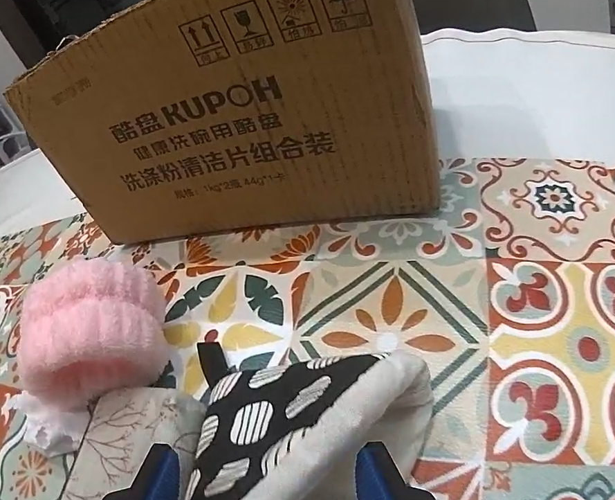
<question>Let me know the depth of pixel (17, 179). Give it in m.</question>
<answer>I'd say 0.627m.</answer>
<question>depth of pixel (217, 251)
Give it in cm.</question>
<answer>Estimated at 26.2cm.</answer>
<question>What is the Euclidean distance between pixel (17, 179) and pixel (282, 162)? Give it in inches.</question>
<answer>approx 25.5in</answer>
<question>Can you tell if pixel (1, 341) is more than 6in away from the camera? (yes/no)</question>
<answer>Yes.</answer>
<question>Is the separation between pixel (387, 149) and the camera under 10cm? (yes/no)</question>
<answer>No.</answer>
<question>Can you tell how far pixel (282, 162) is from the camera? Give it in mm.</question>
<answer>I'd say 219mm.</answer>
